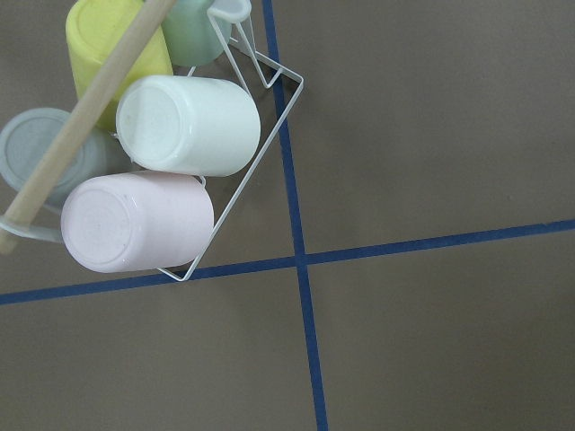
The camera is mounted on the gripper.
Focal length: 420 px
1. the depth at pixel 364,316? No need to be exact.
39 cm.
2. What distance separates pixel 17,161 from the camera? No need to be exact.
25 cm.
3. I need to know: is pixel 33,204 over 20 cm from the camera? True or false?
True.
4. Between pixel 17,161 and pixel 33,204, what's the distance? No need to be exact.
3 cm.
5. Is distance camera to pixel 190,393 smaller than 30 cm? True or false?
False.
